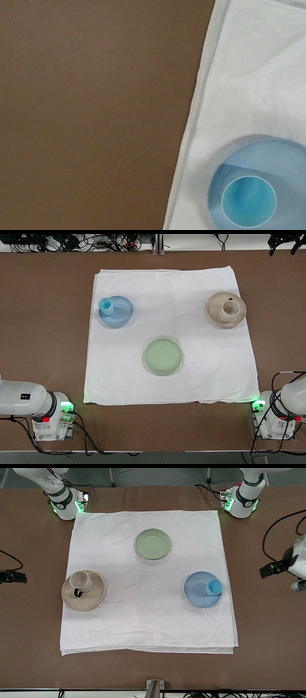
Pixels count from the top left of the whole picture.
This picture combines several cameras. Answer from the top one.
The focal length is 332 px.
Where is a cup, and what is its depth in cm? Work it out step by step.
Location: (249, 198)
Endpoints: (222, 202), (276, 202)
Apparent span = 276 − 222 = 54 px
True span ≈ 9.1 cm
Distance from the camera = focal length × true span ÷ apparent span = 332 × 9.1 ÷ 54 = 55.9 cm
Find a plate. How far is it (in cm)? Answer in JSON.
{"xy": [304, 195], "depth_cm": 54.0}
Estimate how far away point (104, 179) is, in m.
0.554
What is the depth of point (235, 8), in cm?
49.1
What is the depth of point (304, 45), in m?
0.499
